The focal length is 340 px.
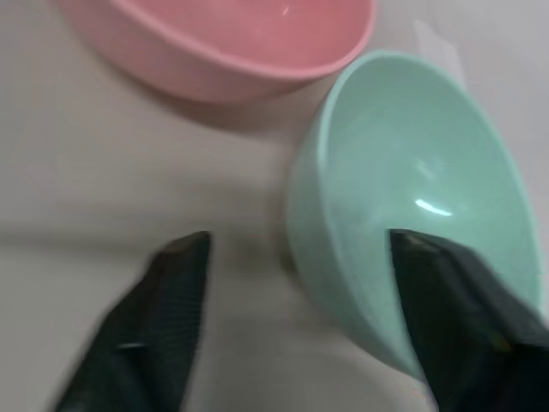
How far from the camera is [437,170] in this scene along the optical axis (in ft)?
0.650

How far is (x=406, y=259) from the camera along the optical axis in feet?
0.291

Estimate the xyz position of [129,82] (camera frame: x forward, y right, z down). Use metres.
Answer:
(0.144, -0.060, -0.052)

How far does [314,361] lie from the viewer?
0.462 ft

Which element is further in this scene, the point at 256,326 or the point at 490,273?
the point at 256,326

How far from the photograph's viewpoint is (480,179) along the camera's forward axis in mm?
192

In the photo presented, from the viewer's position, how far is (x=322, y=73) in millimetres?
118

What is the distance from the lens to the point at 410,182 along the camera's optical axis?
0.648ft

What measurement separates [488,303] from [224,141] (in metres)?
0.123

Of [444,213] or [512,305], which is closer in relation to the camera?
[512,305]

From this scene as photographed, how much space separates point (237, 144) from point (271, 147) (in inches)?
0.75

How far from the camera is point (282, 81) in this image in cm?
11.0

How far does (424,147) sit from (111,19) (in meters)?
0.168

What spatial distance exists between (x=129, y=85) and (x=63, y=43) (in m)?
0.028

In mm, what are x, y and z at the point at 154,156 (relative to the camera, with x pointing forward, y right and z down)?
(140, -48, -20)

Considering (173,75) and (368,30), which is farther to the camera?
(368,30)

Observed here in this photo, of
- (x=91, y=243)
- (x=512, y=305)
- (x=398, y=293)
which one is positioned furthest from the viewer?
(x=91, y=243)

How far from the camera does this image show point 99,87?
13.7 centimetres

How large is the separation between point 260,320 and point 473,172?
0.149 m

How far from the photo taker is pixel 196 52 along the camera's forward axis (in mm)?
93

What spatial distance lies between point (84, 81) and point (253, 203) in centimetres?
8.5

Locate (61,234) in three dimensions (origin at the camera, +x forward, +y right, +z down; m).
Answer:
(0.116, -0.072, 0.010)

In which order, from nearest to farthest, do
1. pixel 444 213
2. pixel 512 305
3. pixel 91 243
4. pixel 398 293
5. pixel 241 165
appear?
pixel 512 305 → pixel 398 293 → pixel 91 243 → pixel 241 165 → pixel 444 213
